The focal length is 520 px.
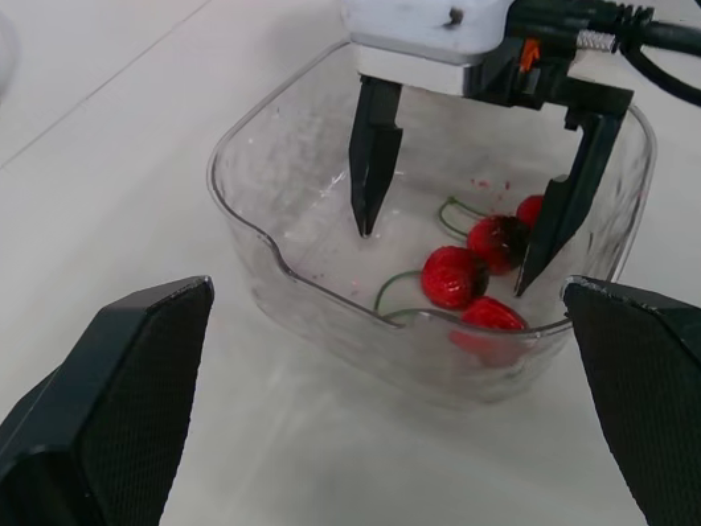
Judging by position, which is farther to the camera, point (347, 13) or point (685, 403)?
point (347, 13)

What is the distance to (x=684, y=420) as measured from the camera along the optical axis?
67 mm

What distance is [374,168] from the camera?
252 mm

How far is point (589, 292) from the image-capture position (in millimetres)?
95

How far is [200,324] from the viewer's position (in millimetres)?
94

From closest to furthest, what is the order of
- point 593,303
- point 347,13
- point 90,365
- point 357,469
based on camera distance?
point 90,365
point 593,303
point 347,13
point 357,469

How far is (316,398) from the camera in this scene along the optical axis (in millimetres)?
228

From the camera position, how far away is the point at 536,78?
0.568ft

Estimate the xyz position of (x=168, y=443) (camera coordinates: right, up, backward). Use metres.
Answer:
(-0.027, -0.027, -0.077)

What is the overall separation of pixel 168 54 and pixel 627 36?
1.214ft

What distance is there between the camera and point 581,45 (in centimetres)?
14.3

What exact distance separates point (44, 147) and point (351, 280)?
0.24 meters

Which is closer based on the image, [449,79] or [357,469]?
[449,79]

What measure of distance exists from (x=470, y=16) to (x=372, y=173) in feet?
0.42

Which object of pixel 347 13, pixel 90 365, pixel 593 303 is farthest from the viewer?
pixel 347 13

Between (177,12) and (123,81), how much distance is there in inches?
4.36

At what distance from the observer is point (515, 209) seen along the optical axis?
0.29 metres

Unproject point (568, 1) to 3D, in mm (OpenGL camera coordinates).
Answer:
(58, 70, -138)

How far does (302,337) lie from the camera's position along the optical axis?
24.4 centimetres

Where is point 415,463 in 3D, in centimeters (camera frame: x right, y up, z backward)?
(2.6, -8.0, -20.8)

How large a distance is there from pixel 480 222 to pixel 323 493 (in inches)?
5.97

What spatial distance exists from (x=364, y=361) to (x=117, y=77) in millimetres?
313

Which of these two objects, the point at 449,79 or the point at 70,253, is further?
the point at 70,253
